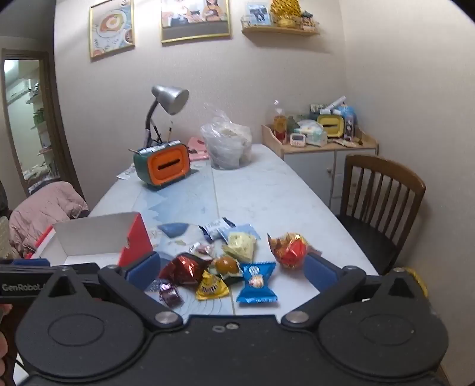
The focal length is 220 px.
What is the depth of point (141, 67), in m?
1.004
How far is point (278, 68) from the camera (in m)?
1.098
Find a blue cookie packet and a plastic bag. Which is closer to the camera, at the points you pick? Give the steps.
Blue cookie packet: pixel (256, 291), depth ≈ 35.2 cm
Plastic bag: pixel (228, 141), depth ≈ 87.3 cm
Depths: 35.2 < 87.3
Closer to the camera: blue cookie packet
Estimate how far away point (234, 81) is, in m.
1.115
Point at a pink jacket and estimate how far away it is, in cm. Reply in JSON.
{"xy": [56, 202], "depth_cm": 94.9}
